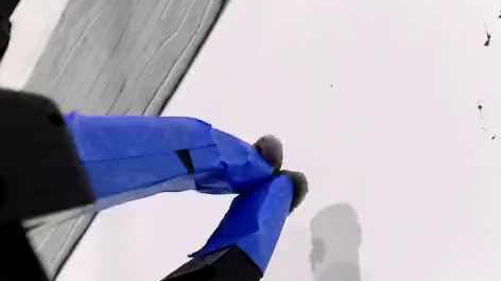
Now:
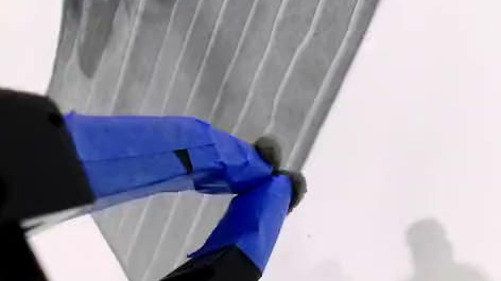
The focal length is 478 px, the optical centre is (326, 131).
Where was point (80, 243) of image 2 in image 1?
out of view
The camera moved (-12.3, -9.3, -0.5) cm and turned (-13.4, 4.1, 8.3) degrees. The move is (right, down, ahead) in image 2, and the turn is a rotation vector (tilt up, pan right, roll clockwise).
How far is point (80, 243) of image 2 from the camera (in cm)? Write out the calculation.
Same point in image 1: out of view, so can't triangulate
Depth by eye ≈ 36.8 cm
